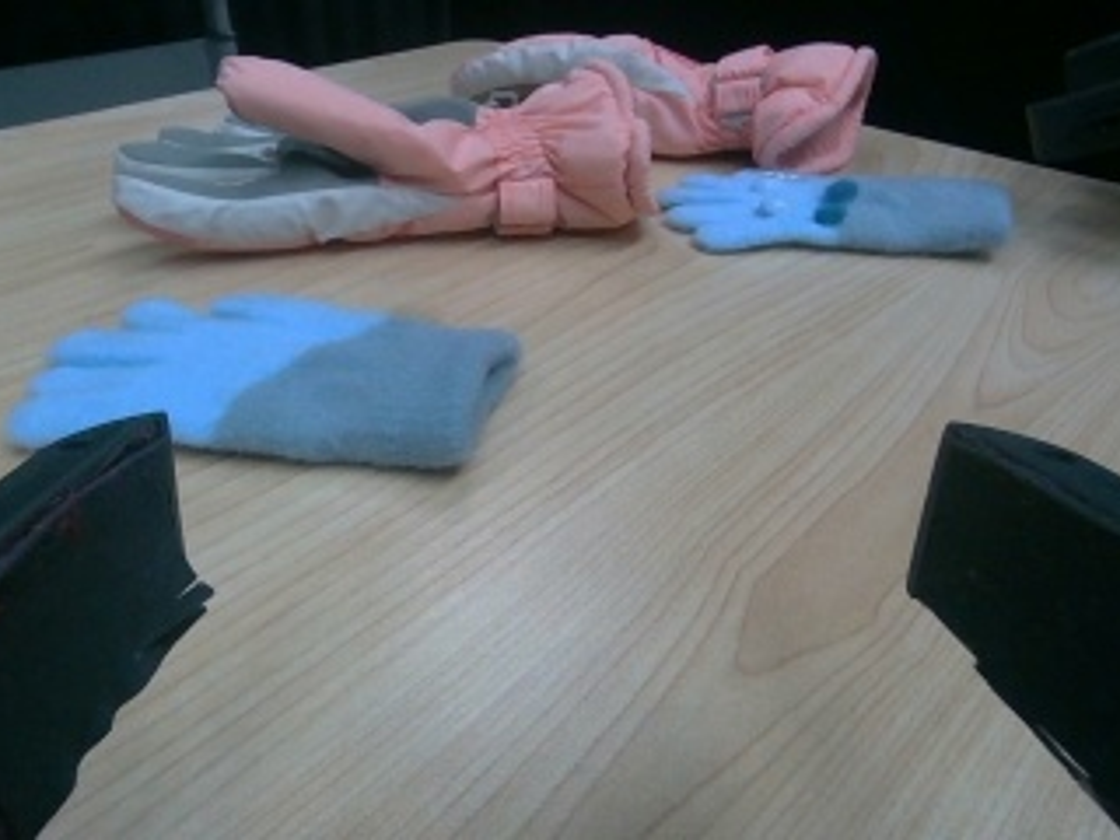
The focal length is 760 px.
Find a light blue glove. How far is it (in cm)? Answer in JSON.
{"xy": [281, 376], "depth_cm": 20.8}
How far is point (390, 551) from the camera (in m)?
0.173
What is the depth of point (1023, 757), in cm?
13.4
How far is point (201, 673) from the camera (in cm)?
14.6
